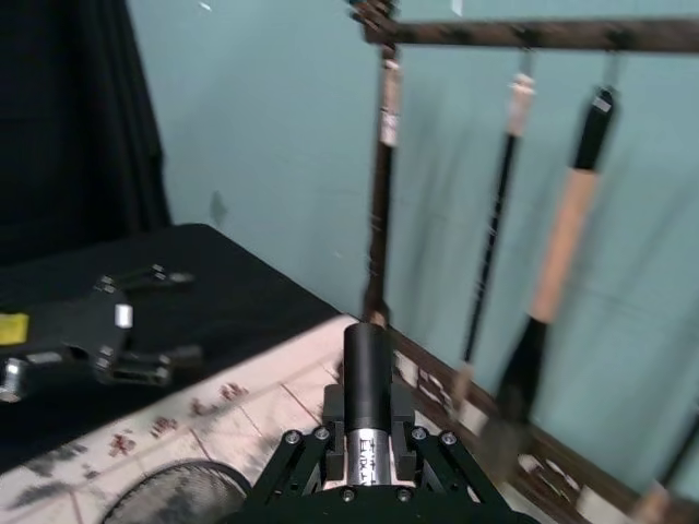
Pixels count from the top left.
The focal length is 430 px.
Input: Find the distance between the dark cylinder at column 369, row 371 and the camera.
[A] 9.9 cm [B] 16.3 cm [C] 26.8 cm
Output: B
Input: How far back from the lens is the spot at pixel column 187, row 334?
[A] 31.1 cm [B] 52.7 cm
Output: B
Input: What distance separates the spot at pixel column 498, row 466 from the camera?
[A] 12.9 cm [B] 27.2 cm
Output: B
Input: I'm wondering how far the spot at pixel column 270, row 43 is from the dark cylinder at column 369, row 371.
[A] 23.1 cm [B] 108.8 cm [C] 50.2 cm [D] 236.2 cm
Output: C
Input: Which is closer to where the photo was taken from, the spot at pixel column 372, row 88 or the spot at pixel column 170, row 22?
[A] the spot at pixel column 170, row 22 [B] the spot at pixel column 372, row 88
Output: B
